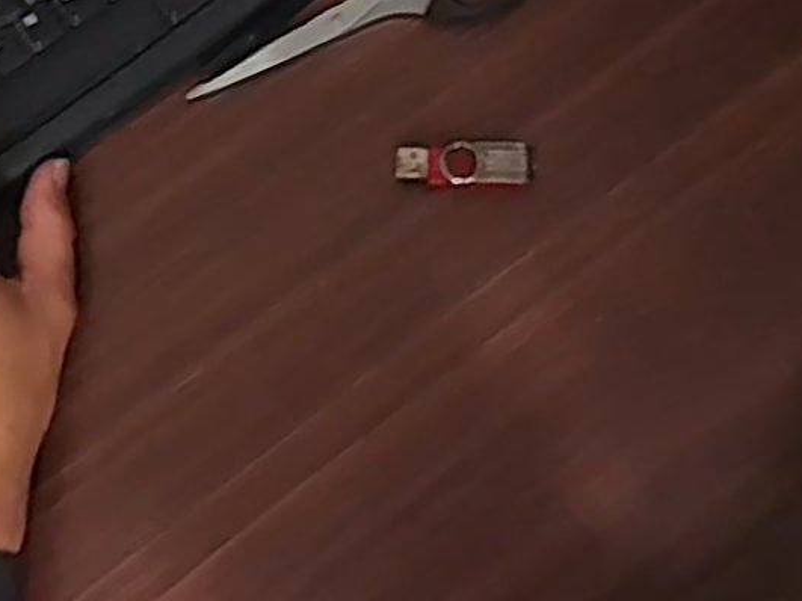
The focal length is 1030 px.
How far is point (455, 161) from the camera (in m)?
0.408
